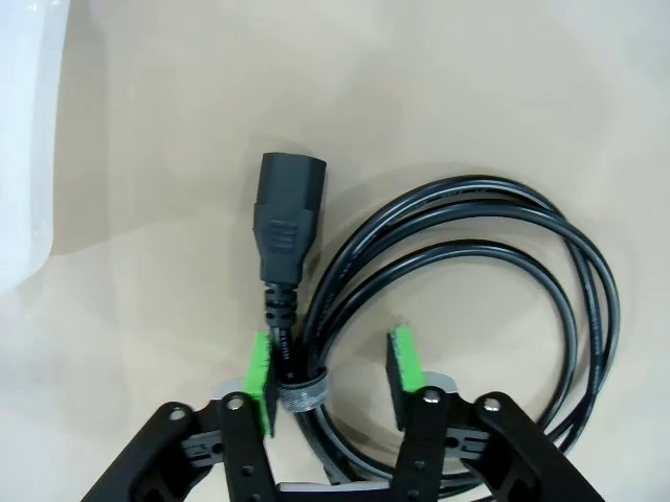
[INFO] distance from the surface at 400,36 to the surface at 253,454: 14.3 centimetres
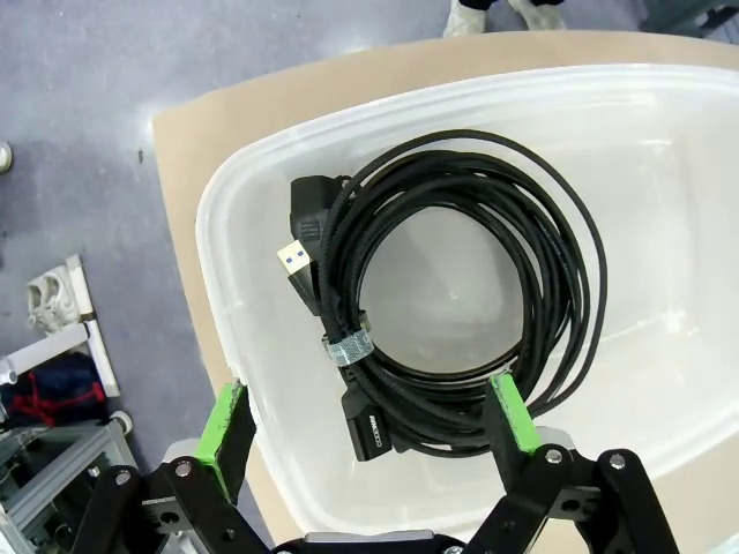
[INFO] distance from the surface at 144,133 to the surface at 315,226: 124.4 centimetres
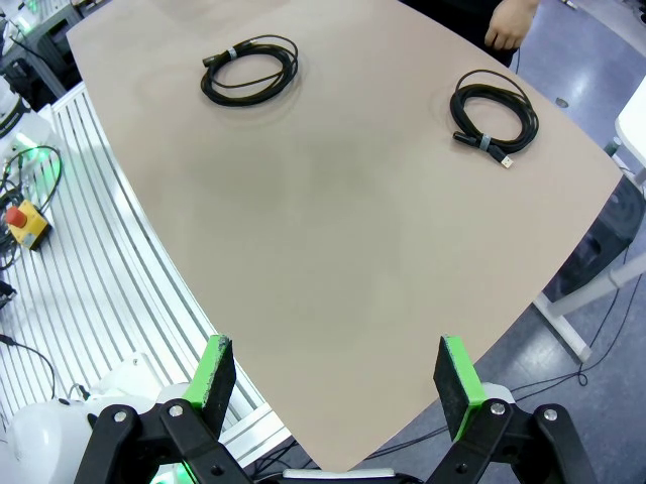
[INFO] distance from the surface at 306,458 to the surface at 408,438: 35.1 centimetres
